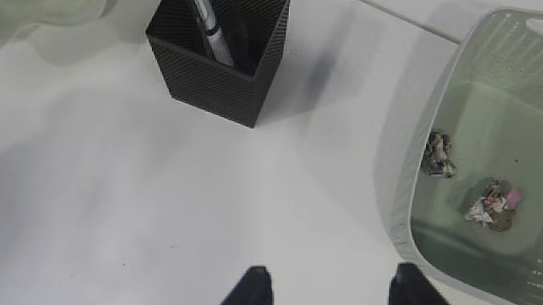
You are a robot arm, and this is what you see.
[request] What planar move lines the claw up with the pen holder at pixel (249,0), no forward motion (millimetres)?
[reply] left 52 mm / up 30 mm
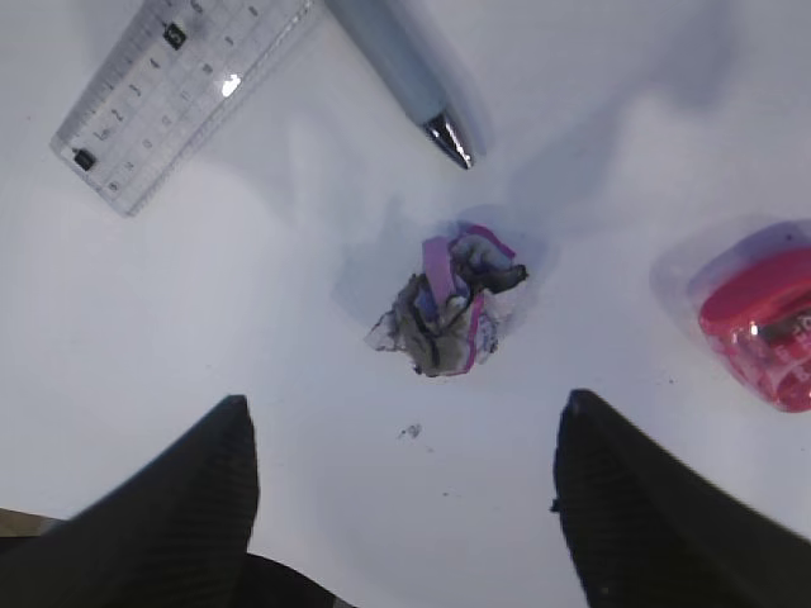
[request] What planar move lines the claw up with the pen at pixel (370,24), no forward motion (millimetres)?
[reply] left 6 mm / up 67 mm
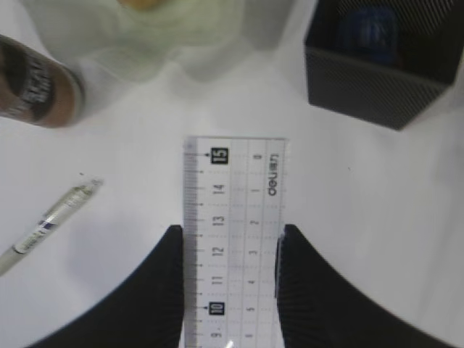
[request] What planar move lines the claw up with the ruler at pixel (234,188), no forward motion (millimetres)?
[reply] right 2 mm / up 16 mm
